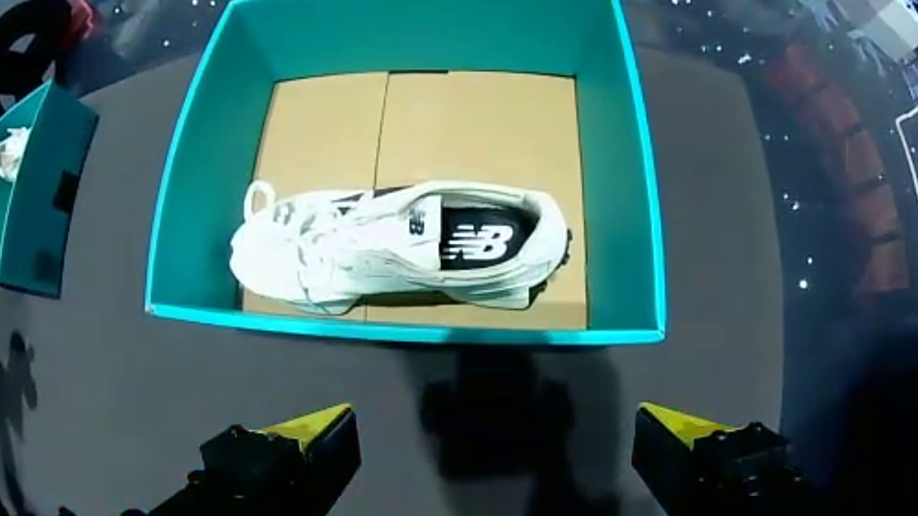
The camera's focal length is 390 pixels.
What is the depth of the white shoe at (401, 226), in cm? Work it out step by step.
Actual span ≈ 7.5 cm
Edges: (401, 188), (401, 294)
Span in the image = 294 - 188 = 106 px
Depth = focal length × actual span / span in the image = 390 × 7.5 / 106 = 27.6 cm
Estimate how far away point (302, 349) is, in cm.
34.1
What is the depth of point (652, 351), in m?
0.372
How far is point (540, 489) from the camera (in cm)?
34.0
